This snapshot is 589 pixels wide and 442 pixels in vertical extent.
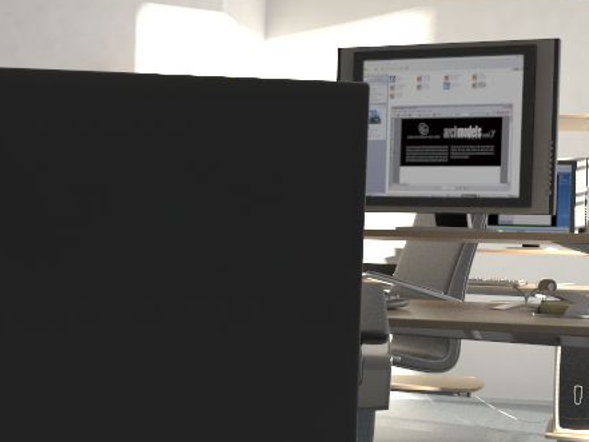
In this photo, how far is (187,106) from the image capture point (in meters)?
1.47

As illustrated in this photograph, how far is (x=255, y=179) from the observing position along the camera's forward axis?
1492mm

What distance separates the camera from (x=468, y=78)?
258 cm

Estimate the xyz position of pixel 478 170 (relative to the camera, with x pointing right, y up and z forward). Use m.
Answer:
(0.40, 0.11, 2.56)

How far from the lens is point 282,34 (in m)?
7.30

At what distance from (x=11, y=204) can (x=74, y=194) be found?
80mm

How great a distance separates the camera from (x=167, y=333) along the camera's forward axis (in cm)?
154

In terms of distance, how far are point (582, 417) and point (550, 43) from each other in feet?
8.38

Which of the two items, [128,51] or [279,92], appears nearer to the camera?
[279,92]

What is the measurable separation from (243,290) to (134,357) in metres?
0.17

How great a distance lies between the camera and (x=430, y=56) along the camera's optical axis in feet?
8.58

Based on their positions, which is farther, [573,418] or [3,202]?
[573,418]

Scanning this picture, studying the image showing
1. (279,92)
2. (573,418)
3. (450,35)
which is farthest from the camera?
(450,35)

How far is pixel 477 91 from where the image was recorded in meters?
2.57

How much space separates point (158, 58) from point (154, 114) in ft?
15.8

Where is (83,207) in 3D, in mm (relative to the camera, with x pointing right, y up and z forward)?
(-262, 16, 1511)

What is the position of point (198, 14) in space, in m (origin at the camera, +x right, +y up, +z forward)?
(-0.50, 1.09, 6.42)

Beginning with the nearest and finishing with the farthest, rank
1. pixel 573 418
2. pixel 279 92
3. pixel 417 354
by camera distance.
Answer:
1. pixel 279 92
2. pixel 417 354
3. pixel 573 418

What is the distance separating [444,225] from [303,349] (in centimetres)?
121

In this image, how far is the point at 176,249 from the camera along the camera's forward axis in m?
1.52

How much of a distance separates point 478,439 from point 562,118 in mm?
1537

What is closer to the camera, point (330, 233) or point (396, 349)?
point (330, 233)

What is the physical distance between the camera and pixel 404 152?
2.64m
